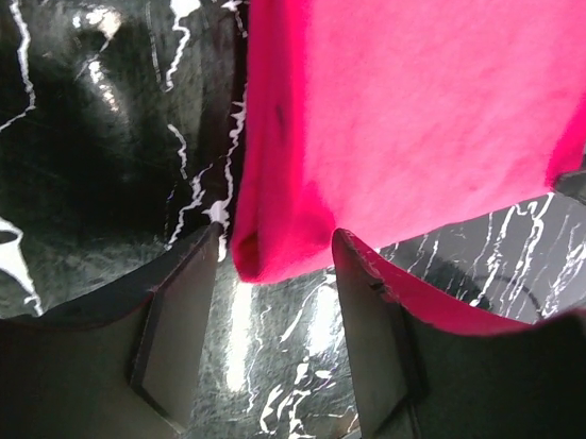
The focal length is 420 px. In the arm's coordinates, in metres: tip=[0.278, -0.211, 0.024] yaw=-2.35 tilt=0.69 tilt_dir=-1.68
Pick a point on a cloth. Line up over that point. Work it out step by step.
Cloth: at (429, 64)
Where the gripper would land: (272, 241)
Gap right in the picture: about 0.068 m
Gap up in the picture: about 0.058 m
Picture right, in the arm's axes = (cos(yaw), sin(yaw)) = (cos(-2.35), sin(-2.35)) = (-0.703, -0.711)
Picture up, in the arm's axes = (-sin(yaw), cos(yaw)) = (0.711, -0.703)
Move = gap right * picture right + gap up * picture up = 0.068 * (-0.703, -0.711) + 0.058 * (0.711, -0.703) = (-0.007, -0.089) m
Goal = tip + move = (0.278, -0.211) + (-0.007, -0.089) = (0.271, -0.300) m
Distance to move = sqrt((-0.007)^2 + (-0.089)^2) = 0.089 m
Already lined up (within 0.02 m)? 0.089 >= 0.02, so no
